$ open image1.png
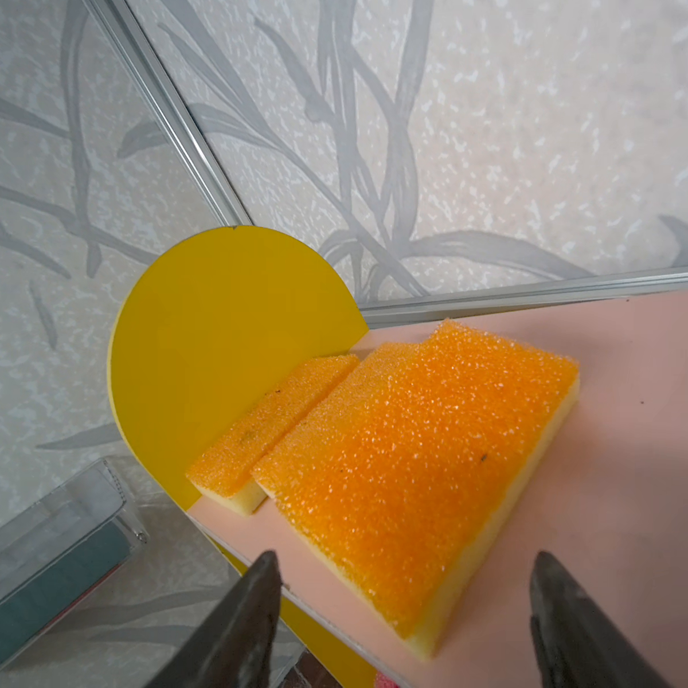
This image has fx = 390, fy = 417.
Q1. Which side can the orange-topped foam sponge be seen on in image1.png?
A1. Left.

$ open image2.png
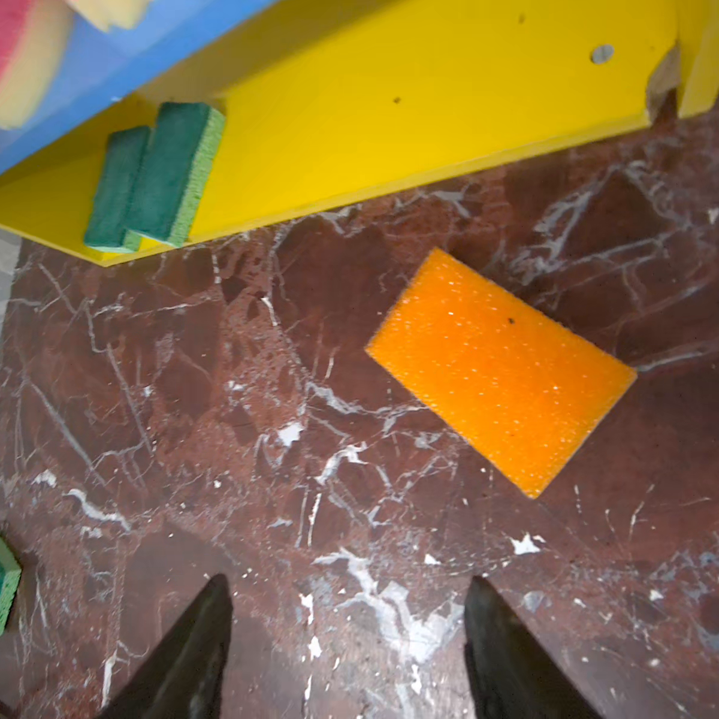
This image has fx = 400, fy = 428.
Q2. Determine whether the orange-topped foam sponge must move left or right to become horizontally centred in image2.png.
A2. Left.

